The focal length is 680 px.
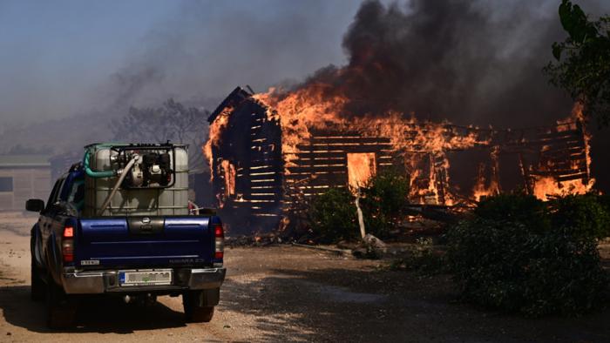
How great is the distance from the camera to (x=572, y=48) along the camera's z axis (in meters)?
11.0

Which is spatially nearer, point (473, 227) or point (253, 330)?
point (253, 330)

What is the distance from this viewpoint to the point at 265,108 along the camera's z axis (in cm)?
3139

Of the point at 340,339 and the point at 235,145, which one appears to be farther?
the point at 235,145

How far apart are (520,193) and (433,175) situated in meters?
10.3

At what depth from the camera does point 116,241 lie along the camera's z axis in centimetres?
866

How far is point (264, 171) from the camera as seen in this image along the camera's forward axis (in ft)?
105

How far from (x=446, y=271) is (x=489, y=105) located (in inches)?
887

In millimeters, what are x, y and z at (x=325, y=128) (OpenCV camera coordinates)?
(913, -1922, 30359)

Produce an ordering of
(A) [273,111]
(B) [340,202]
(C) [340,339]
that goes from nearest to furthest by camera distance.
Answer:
1. (C) [340,339]
2. (B) [340,202]
3. (A) [273,111]

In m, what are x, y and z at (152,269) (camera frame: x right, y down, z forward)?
(-1.97, 1.27, 8.84)

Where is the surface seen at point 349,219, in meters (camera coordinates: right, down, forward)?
(1.47, 1.61, 22.72)

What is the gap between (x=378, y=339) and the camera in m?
8.53

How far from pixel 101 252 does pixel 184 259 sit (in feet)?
3.45

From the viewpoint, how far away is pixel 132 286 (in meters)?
8.73

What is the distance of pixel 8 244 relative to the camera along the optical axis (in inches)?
1125

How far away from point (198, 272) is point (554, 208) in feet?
54.3

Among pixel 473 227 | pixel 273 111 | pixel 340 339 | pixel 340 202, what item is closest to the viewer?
pixel 340 339

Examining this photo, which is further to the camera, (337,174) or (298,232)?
(337,174)

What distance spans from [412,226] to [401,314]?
588 inches

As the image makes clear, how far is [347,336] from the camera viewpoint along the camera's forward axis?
8.71 metres

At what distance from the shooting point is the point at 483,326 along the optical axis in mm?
9242

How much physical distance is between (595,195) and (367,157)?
1186cm
